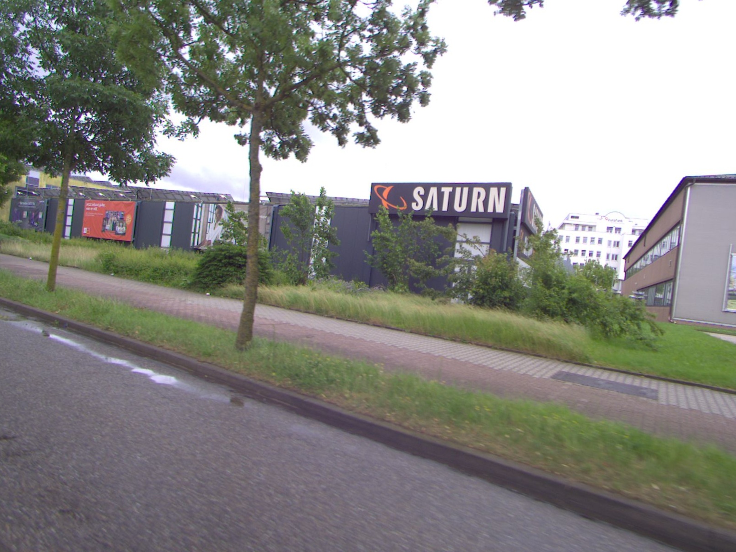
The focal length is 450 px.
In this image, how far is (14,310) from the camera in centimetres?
988

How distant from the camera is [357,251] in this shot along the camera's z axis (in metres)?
26.9

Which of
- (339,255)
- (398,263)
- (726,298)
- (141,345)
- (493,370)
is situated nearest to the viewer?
(141,345)

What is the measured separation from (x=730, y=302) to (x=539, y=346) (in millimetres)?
28545

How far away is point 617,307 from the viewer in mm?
15485

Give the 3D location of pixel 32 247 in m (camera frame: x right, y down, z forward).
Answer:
(-19.95, -1.61, 28.19)

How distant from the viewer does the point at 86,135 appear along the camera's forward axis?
504 inches

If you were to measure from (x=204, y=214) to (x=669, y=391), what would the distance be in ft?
105

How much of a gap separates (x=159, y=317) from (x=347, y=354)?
13.1 ft

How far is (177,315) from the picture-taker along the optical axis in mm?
10823

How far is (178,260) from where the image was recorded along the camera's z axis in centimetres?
1910

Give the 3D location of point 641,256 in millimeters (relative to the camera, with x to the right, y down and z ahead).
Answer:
(36456, -2505, 58918)

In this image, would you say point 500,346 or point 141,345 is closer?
point 141,345

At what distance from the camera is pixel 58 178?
12.1 metres

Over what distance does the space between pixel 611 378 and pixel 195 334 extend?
25.6 feet

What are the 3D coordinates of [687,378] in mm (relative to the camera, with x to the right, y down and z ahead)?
(6437, 1993, 8789)

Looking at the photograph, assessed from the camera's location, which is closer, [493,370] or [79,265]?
[493,370]

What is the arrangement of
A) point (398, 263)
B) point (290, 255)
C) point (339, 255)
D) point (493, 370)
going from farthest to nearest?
point (339, 255) > point (290, 255) > point (398, 263) > point (493, 370)

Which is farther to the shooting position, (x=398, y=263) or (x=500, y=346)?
(x=398, y=263)

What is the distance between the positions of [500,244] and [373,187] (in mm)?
7875

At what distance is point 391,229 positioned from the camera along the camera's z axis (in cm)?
2108

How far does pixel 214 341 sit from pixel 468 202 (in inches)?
692

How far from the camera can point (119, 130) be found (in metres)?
12.4
